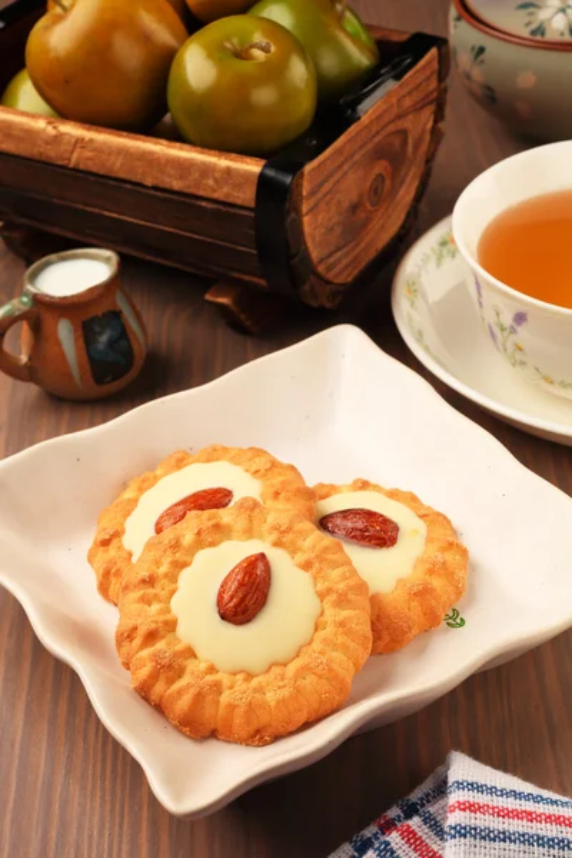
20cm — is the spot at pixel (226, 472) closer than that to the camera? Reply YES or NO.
NO
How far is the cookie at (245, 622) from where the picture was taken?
about 41.1cm
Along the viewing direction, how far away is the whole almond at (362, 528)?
about 44.2cm
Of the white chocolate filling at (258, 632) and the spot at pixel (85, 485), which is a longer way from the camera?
the spot at pixel (85, 485)
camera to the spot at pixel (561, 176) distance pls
about 53.6cm
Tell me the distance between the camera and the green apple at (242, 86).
about 50.2cm
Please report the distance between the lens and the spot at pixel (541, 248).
about 51.9cm
